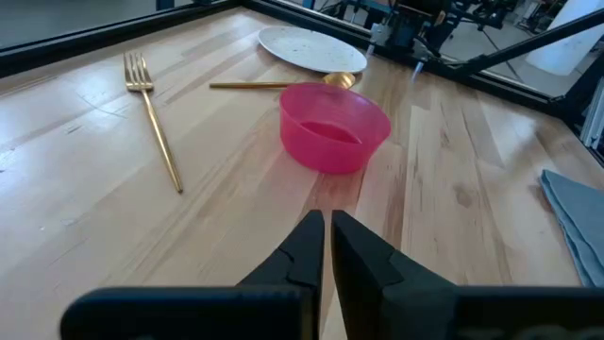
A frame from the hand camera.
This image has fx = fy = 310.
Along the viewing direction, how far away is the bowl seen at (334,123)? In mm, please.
It's roughly 379 mm from the lens.
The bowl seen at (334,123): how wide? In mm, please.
116 mm
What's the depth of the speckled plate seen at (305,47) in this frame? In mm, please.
Maybe 589 mm.
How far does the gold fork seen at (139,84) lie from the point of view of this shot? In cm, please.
The depth is 34.5 cm.
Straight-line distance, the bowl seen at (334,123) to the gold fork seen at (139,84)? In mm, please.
Close to 231 mm.
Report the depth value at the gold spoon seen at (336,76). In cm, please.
Roughly 46.8 cm from the viewpoint.
